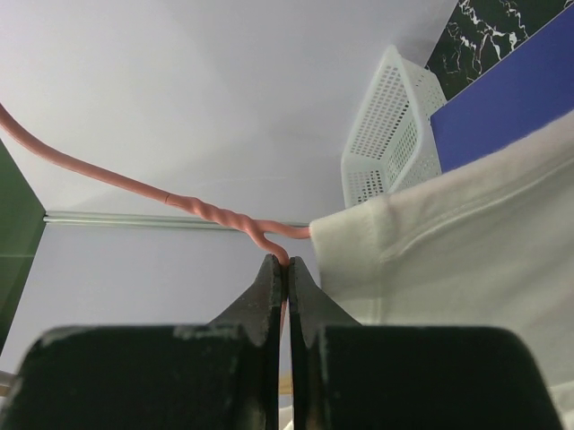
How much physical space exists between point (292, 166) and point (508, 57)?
57.9 cm

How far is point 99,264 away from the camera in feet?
3.32

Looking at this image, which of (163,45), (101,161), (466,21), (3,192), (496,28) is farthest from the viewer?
(3,192)

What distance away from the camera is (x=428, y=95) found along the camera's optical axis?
0.60 metres

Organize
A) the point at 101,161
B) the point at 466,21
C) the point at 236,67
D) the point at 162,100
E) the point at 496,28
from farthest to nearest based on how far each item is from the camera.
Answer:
the point at 101,161, the point at 162,100, the point at 236,67, the point at 466,21, the point at 496,28

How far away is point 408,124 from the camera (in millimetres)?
769

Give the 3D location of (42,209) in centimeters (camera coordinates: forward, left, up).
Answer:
(119.5, 85.3, 3.3)

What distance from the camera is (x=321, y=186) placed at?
1.03 meters

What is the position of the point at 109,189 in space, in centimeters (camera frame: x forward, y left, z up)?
(97.2, 50.3, 8.2)

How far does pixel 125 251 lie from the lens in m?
1.05

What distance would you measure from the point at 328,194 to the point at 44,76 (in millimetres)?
743

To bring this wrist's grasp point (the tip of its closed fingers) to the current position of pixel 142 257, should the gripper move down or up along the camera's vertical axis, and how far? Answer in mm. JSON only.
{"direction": "down", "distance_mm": 97}

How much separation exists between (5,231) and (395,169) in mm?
1912

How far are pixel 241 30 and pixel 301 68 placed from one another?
140 mm

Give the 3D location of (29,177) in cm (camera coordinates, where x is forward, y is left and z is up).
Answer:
(92.0, 69.4, 10.9)

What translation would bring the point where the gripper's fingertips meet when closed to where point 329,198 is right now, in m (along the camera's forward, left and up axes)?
(0.934, -0.122, 0.082)

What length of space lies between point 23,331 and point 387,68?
1069 mm

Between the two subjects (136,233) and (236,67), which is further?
(136,233)

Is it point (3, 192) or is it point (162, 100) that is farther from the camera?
point (3, 192)

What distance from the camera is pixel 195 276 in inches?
41.01

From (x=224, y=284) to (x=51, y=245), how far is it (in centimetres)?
52.0

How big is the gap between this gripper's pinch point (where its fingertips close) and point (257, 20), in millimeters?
605

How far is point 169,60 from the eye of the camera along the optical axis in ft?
2.21

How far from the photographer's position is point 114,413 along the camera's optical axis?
0.03 m

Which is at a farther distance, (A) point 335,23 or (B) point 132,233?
(B) point 132,233

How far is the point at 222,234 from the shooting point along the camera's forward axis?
113.1 centimetres

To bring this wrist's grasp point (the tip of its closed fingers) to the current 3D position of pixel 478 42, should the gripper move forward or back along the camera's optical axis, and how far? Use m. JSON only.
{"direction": "forward", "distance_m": 0.412}
